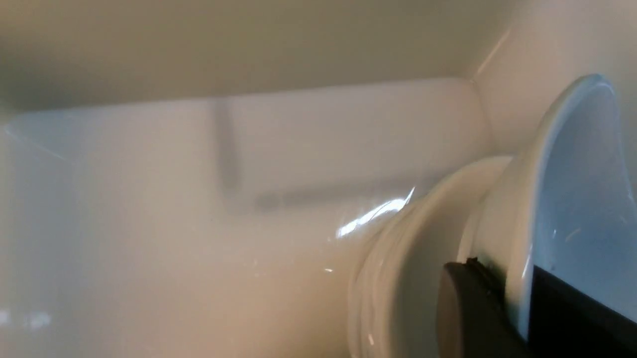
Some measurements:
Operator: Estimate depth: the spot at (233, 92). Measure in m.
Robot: 0.322m
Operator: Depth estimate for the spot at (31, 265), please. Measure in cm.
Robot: 27.8cm
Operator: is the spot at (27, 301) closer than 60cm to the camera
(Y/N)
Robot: Y
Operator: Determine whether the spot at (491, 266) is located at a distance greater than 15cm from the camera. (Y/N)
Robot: N
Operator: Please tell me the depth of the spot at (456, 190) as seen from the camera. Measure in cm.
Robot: 21.0cm
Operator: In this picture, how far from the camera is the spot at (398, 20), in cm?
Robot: 27.9cm
